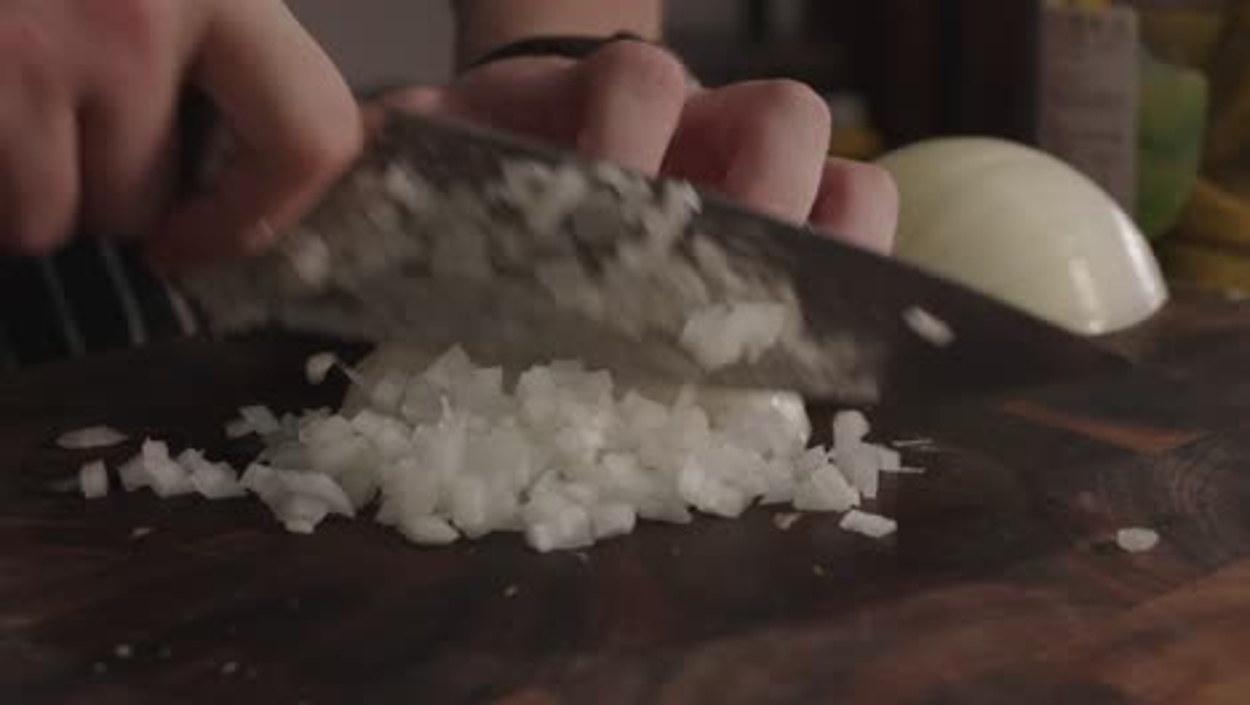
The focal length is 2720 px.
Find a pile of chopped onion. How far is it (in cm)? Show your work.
Location: (524, 452)
Edges: (92, 468), (901, 468)
Apparent size = 901 - 92 = 809 px
Actual size: about 16.7 cm
Depth = focal length * actual size / apparent size = 2720 * 16.7 / 809 = 56.1 cm
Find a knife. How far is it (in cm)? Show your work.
Location: (615, 281)
Edges: (182, 281), (1120, 361)
Apparent size = sqrt((1120 - 182)^2 + (361 - 281)^2) = 941 px
Actual size: about 19.6 cm
Depth = focal length * actual size / apparent size = 2720 * 19.6 / 941 = 56.7 cm
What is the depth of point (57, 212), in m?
0.54
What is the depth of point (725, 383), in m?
0.58
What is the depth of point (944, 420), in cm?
61.2
